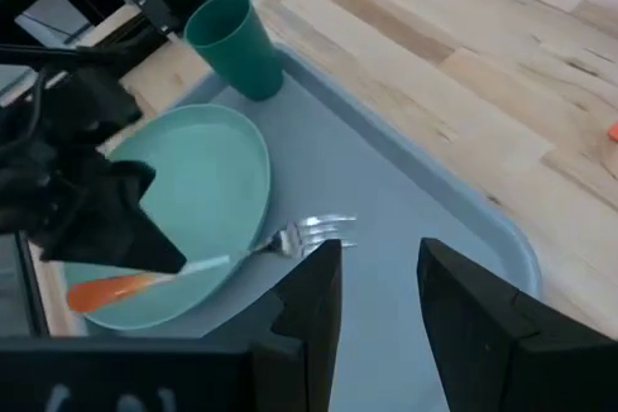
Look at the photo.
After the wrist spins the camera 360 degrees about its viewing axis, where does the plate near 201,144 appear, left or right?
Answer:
left
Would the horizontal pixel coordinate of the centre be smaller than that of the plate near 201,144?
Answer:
no
